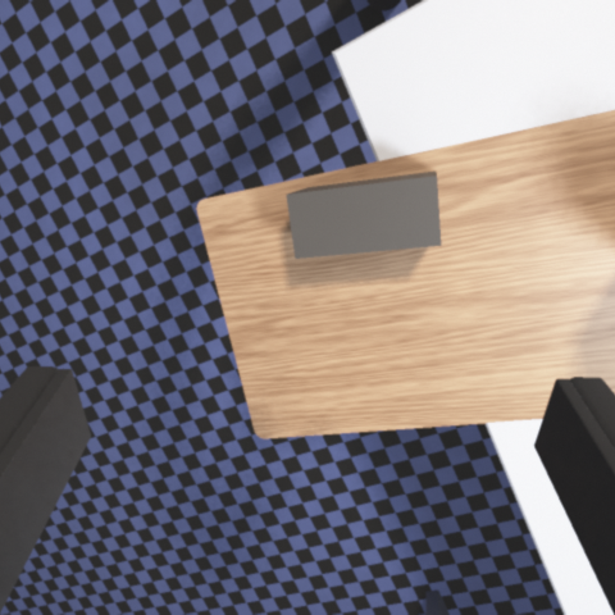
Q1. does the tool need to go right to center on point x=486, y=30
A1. yes

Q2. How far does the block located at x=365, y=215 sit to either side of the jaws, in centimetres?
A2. 3.0 centimetres right

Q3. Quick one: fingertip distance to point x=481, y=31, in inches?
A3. approximately 12.4 inches

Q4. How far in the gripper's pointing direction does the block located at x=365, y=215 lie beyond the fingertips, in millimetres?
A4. approximately 225 millimetres

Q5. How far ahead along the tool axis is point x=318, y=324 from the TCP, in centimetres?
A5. approximately 26.8 centimetres

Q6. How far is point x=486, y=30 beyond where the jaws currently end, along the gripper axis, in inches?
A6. approximately 11.7 inches

